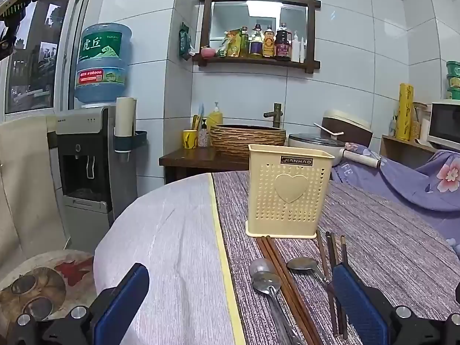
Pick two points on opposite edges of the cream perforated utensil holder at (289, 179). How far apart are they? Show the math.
Physical size ~ 13.0 cm
Edge pixels: (249, 190), (325, 193)
Size in the image = sqrt((325 - 249)**2 + (193 - 190)**2) = 76 px
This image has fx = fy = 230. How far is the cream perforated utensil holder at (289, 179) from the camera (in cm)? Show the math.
Depth = focal length * physical size / size in the image = 230 * 13.0 / 76 = 39.3 cm
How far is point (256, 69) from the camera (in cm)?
122.6
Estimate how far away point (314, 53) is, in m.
1.128
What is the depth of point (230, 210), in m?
0.499
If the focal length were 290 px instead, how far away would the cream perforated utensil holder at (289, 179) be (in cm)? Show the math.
Depth = focal length * physical size / size in the image = 290 * 13.0 / 76 = 49.6 cm
